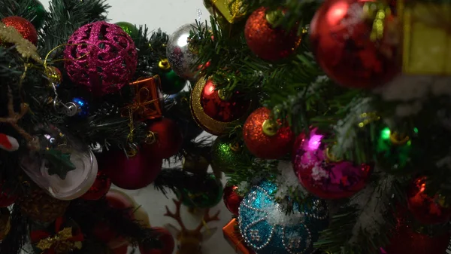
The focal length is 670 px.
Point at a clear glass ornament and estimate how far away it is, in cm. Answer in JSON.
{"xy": [56, 157], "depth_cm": 58.2}
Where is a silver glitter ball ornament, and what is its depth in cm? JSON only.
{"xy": [182, 53], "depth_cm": 69.0}
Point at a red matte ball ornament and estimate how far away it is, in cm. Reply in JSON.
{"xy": [131, 169], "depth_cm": 71.7}
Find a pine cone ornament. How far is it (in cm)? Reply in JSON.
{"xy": [43, 206], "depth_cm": 65.0}
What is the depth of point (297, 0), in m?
0.49
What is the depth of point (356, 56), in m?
0.45
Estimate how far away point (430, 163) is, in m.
0.51
